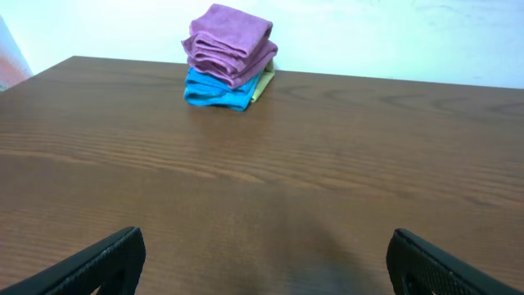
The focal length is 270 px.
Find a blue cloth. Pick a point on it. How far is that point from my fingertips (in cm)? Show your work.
Where the fingertips would meet: pixel (261, 242), depth: about 9.5 cm
Blue cloth: pixel (208, 93), depth: about 45.2 cm
Forward = object depth - fingertip depth = 45.2 - 9.5 = 35.7 cm
Right of the fingertips: about -9.3 cm
Down from the fingertips: about -12.7 cm
Total distance = sqrt(forward^2 + right^2 + down^2) = sqrt(35.7^2 + (-9.3)^2 + (-12.7)^2) = 39.0 cm
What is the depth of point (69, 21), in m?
0.610
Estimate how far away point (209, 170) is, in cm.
34.4
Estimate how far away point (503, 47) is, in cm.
53.9
